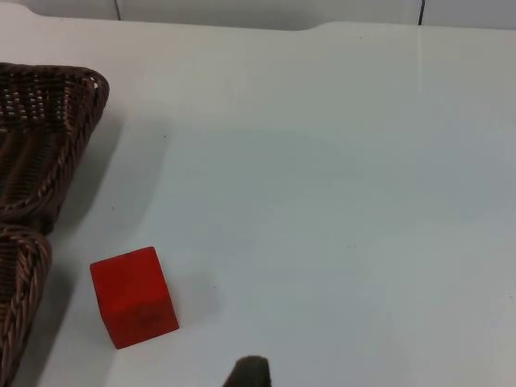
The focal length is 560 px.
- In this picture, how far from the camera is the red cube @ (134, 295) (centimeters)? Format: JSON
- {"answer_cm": 39.8}
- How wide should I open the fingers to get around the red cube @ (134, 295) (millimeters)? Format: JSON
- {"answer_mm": 48}
